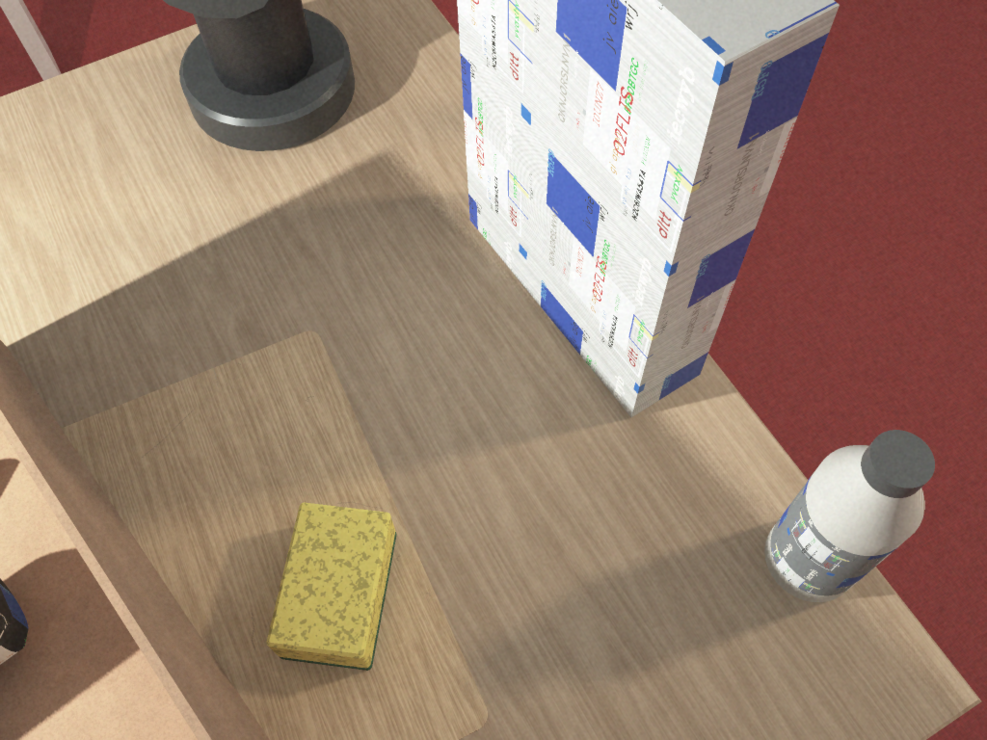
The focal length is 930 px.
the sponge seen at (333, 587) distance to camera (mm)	530
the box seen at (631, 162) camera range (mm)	449
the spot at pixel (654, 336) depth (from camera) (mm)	529
